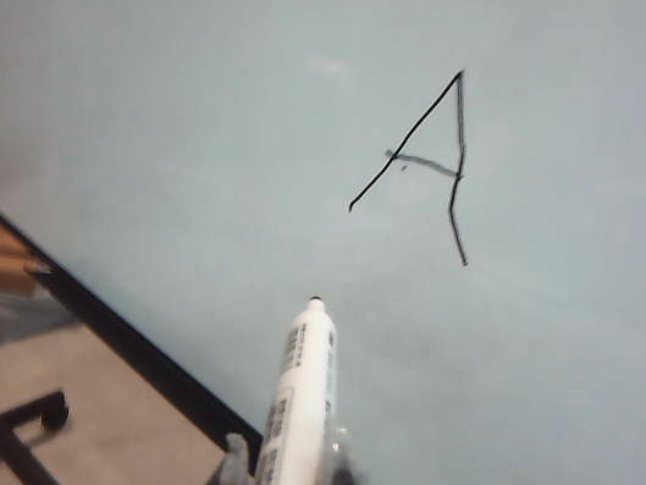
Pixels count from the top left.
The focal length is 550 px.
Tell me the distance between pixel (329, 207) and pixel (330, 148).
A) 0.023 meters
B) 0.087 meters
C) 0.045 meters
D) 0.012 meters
C) 0.045 meters
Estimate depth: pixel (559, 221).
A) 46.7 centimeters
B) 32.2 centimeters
B) 32.2 centimeters
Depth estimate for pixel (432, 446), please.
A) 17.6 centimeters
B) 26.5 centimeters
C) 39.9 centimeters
C) 39.9 centimeters
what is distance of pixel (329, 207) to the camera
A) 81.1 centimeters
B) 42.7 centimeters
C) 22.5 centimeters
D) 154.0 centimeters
B) 42.7 centimeters
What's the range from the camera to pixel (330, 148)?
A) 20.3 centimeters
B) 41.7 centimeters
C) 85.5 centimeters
B) 41.7 centimeters
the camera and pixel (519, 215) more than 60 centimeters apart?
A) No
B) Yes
A) No
